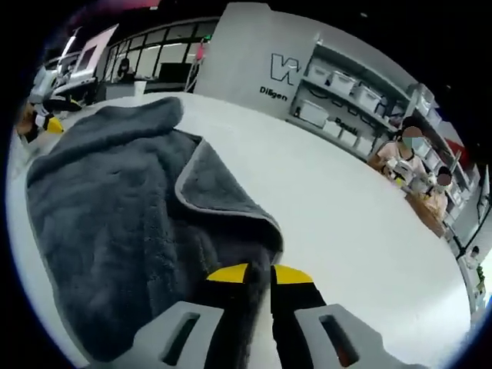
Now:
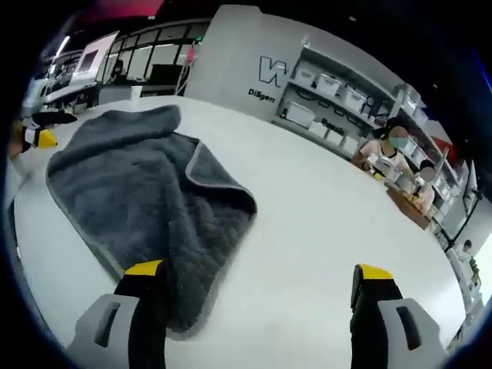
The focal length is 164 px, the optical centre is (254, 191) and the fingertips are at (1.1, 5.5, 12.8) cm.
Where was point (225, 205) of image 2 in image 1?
[236, 240]
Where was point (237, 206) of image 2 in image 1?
[254, 240]
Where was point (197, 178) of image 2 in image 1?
[192, 197]
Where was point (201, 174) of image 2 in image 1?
[199, 187]
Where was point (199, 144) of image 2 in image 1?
[201, 143]
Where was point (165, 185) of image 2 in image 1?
[146, 209]
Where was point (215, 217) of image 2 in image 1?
[220, 263]
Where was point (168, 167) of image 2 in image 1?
[157, 176]
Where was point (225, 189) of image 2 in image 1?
[235, 217]
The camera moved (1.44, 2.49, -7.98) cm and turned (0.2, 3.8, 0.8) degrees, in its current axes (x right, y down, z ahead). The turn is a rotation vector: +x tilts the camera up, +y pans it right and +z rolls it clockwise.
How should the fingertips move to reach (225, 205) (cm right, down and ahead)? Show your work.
In image 1: (236, 240)
Lens distortion: small
Without the rotation = (236, 240) rotated by (-0.2, -3.8, -0.8) degrees = (226, 241)
Parallax in y = 241 - 205 = 36 px
Pixels from centre = 241 - 191 = 50 px
Depth = (focal length × move down - pixels from centre × move ahead) / parallax = (164 × 2.49 - 50 × (-7.98)) / 36 = (408.36 - (-399)) / 36 = 807.36 / 36 = 22.4 cm
Right of the camera ≈ -4.1 cm
Down from the camera ≈ 2.0 cm
From the fingertips = (right, down, depth) - fingertips = (-4.1, 2.0, 22.4) - (1.1, 5.5, 12.8) = (-5.2, -3.5, 9.6) cm
Would closing now pinch that exact spot? no
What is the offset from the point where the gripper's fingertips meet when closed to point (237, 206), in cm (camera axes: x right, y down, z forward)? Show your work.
In image 1: (254, 240)
Lens distortion: small
Without the rotation = (254, 240) rotated by (-0.2, -3.8, -0.8) degrees = (244, 241)
Parallax in y = 241 - 206 = 35 px
Pixels from centre = 241 - 191 = 50 px
Depth = (focal length × move down - pixels from centre × move ahead) / parallax = (164 × 2.49 - 50 × (-7.98)) / 35 = (408.36 - (-399)) / 35 = 807.36 / 35 = 23.1 cm
Right of the camera = (x - centre x) × depth / focal length = (237 - 254) × 23.1 / 164 = -2.4 cm
Down from the camera = (y - centre y) × depth / focal length = (206 - 191) × 23.1 / 164 = 2.1 cm
From the fingertips = (right, down, depth) - fingertips = (-2.4, 2.1, 23.1) - (1.1, 5.5, 12.8) = (-3.5, -3.4, 10.3) cm
Would closing now pinch that exact spot? no
